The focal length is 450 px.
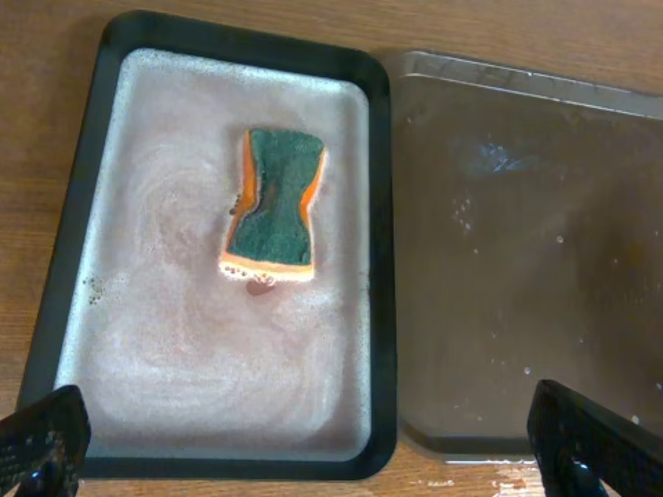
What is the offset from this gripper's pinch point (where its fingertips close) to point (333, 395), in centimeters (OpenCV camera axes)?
(0.6, 5.2, 16.9)

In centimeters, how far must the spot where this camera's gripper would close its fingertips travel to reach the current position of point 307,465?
17.2

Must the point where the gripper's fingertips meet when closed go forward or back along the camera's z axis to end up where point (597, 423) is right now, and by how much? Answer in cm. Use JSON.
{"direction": "back", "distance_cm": 1.9}

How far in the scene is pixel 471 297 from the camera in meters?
0.320

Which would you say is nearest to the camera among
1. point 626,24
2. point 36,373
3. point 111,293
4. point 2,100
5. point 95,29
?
point 36,373

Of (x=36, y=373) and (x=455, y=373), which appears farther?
(x=455, y=373)

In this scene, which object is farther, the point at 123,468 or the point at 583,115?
the point at 583,115

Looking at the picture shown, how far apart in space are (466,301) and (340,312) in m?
0.096

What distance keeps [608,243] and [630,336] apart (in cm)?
7.4

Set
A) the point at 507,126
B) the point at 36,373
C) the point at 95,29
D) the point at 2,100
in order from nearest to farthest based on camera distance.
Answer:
the point at 36,373, the point at 2,100, the point at 95,29, the point at 507,126

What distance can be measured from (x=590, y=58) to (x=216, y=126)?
0.368 meters

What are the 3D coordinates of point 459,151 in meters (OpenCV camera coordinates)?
(0.101, -0.077, 0.360)

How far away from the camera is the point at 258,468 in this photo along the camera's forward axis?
9.24 inches

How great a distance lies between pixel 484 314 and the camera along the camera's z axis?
12.52 inches

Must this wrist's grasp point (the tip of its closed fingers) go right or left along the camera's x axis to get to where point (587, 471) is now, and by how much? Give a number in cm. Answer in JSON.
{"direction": "right", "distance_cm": 5.0}

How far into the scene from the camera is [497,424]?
0.968 feet

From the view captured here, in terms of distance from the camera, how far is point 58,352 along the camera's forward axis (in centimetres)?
23.1

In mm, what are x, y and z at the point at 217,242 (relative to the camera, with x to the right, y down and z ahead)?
(-71, -4, 275)

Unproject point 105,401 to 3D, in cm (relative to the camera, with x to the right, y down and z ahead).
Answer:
(-12.0, 8.1, 23.2)

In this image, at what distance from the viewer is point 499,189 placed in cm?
35.7

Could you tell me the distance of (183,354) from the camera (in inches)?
9.82

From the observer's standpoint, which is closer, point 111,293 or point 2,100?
point 111,293

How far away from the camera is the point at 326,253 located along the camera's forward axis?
0.957ft

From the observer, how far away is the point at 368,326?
0.928 feet

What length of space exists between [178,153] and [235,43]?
8.9 cm

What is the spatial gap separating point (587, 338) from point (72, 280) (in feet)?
1.137

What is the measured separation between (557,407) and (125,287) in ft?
0.758
